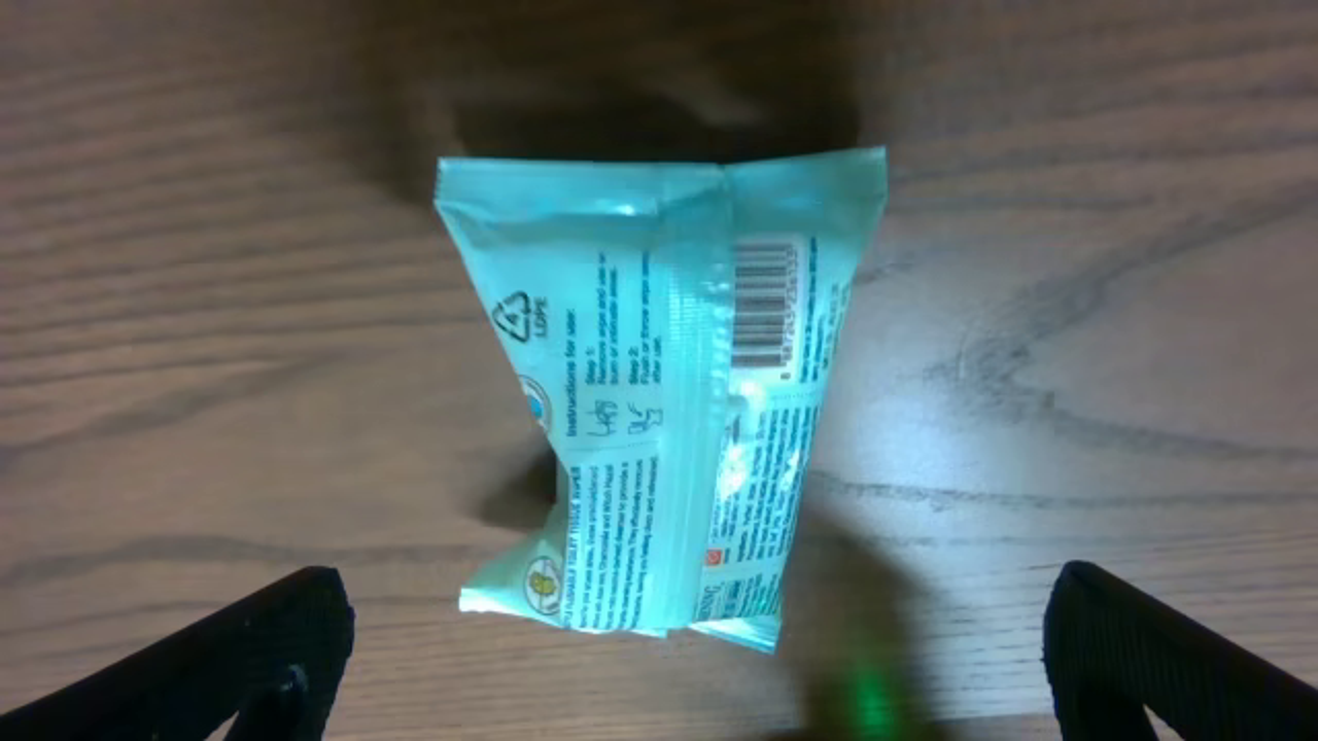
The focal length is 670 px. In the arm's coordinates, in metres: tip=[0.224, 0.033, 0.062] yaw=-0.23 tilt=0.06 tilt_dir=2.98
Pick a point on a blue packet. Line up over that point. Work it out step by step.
Blue packet: pixel (662, 270)
Going straight down, the gripper lands at: (670, 457)
Gap right in the picture ≈ -0.003 m
Gap up in the picture ≈ 0.035 m
Picture right, in the arm's axes = (cos(yaw), sin(yaw)) = (cos(-0.23), sin(-0.23)) = (0.974, -0.228)
Picture up, in the arm's axes = (-sin(yaw), cos(yaw)) = (0.228, 0.974)
Move = gap right * picture right + gap up * picture up = -0.003 * (0.974, -0.228) + 0.035 * (0.228, 0.974) = (0.005, 0.035) m
Goal = tip + move = (0.224, 0.033) + (0.005, 0.035) = (0.229, 0.068) m
Distance to move = sqrt(0.005^2 + 0.035^2) = 0.035 m
Already lined up (within 0.02 m)? 0.035 >= 0.02, so no
